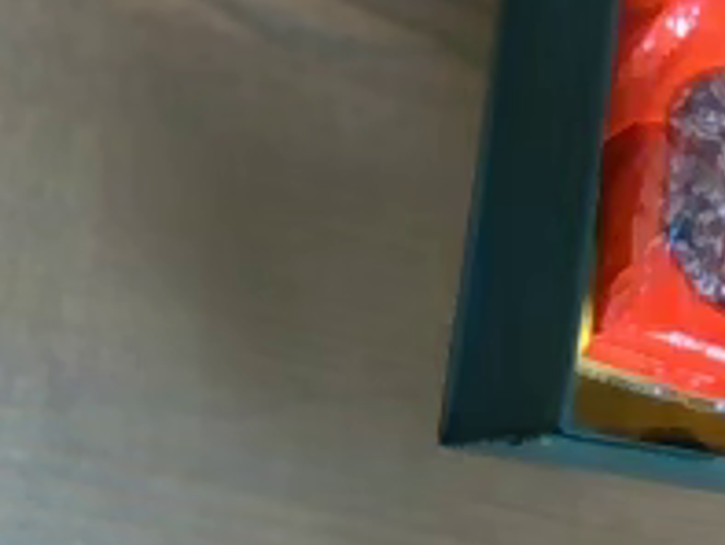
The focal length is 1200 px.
the depth at the spot at pixel 656,178? (in millimetres) -> 292
I want to know how far the spot at pixel 502,336 is from the spot at pixel 12,34. (in millimetres) -> 159
Estimate the distance from the camera to the spot at pixel 384,311. (in millimetres) -> 355
Taking depth into account, what's the distance between the spot at pixel 384,311 and the spot at pixel 218,432? (in millimetres) -> 60
Say the depth of the spot at pixel 218,432. (in millimetres) -> 337
What's the spatial distance between the spot at pixel 108,429 and the spot at pixel 656,178? (in millimetres) -> 161
Estimate the distance from the camera to the spot at pixel 502,336. (in millimetres) -> 326
